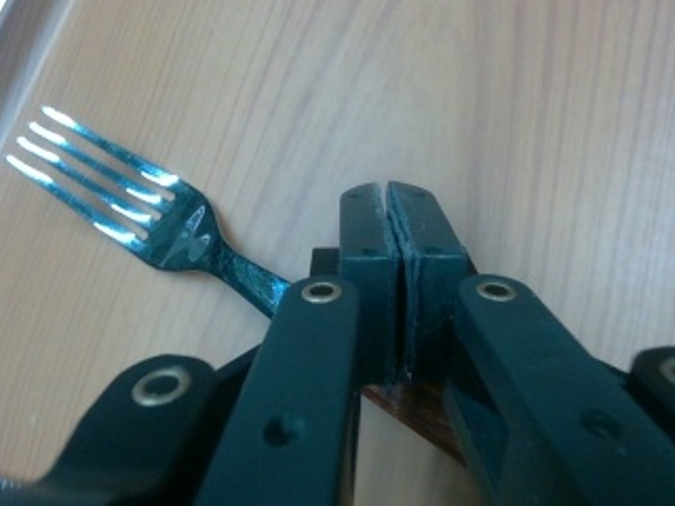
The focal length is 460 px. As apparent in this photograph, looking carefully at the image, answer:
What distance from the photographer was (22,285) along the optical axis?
0.446ft

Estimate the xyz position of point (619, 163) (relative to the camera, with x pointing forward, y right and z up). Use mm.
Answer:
(102, 65, 21)

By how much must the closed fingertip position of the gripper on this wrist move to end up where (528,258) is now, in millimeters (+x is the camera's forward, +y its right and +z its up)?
(-6, 33, -6)

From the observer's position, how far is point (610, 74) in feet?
0.354

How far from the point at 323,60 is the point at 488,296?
0.089 m

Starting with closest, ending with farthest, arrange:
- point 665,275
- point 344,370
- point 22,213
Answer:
1. point 344,370
2. point 665,275
3. point 22,213

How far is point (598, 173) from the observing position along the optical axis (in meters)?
0.102

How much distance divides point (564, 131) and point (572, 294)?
4.0 centimetres

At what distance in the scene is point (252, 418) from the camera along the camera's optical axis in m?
0.054

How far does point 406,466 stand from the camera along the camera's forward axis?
0.315 feet

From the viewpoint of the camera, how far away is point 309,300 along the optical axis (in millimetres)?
76

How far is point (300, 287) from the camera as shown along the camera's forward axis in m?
0.079

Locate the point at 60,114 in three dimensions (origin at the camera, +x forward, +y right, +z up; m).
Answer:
(0.151, -0.089, 0.045)

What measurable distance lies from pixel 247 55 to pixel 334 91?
0.105ft

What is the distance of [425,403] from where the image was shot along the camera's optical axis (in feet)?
0.296

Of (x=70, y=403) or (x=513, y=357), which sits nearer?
(x=513, y=357)

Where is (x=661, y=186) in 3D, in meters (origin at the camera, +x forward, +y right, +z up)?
(0.098, 0.072, 0.015)

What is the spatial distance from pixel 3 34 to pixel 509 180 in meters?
0.172

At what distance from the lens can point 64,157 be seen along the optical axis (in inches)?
5.74

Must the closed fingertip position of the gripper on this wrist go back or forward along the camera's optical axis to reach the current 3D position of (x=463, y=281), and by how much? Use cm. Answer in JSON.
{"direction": "back", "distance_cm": 2.8}

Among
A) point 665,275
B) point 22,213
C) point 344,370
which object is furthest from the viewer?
point 22,213

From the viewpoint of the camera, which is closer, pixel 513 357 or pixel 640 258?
pixel 513 357

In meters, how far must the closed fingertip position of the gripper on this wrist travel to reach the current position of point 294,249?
0.023

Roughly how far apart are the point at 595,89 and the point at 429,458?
95 mm

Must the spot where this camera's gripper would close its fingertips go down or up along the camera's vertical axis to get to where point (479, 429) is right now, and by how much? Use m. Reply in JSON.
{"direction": "down", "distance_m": 0.033}

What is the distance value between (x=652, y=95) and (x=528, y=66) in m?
0.030
